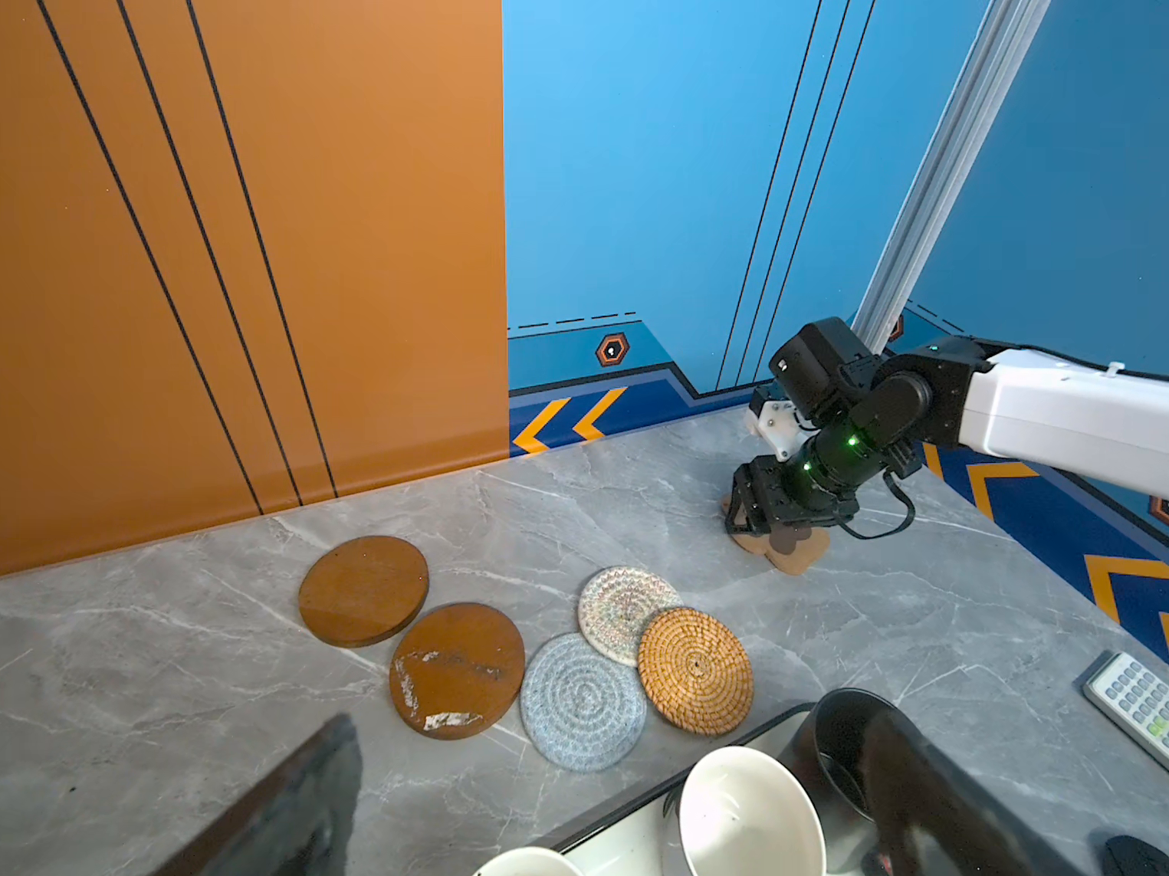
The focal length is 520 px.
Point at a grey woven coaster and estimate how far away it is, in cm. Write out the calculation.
Location: (585, 707)
Edges: (526, 673), (635, 743)
Size in the image = √((635 - 526)² + (743 - 673)²) = 130 px
Actual size ≈ 10.5 cm
Depth = focal length × actual size / size in the image = 520 × 10.5 / 130 = 42.0 cm
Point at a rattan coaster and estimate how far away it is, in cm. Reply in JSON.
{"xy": [692, 656], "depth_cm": 46.7}
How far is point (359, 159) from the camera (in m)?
0.414
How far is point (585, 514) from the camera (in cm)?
58.8
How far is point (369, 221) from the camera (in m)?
0.444
